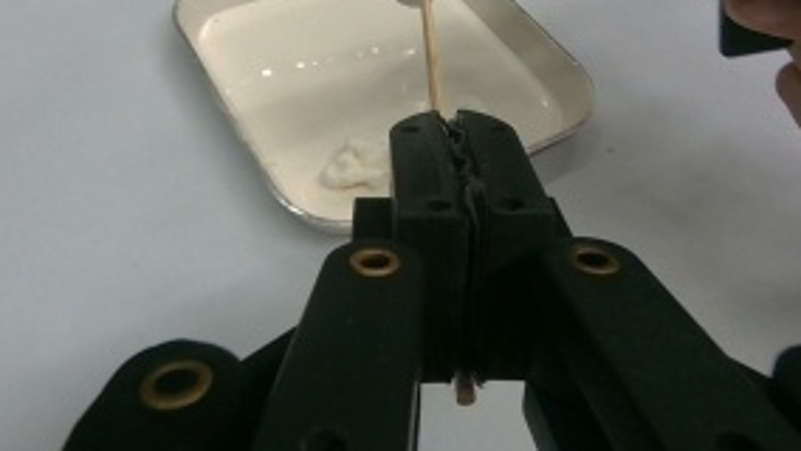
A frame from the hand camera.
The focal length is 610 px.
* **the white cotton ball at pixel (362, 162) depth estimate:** 24.9 centimetres
